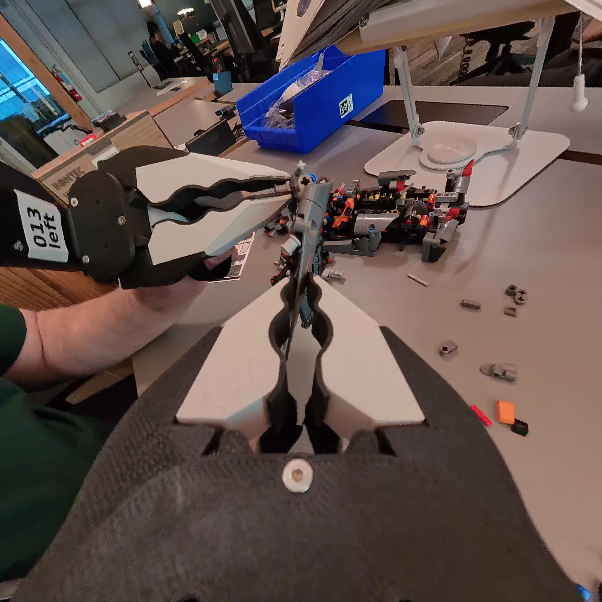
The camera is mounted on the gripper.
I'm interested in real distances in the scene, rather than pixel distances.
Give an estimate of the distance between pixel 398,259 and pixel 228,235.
approx 21.5 cm
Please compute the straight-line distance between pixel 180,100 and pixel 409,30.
That's roughly 172.8 cm.
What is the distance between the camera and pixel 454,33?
It's roughly 25.4 cm from the lens.
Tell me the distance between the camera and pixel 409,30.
The camera is 26.9 cm from pixel 409,30.
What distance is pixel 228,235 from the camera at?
Roughly 15.7 cm from the viewpoint.
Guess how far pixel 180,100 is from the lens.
Approximately 149.1 cm.
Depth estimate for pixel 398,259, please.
Roughly 30.0 cm.
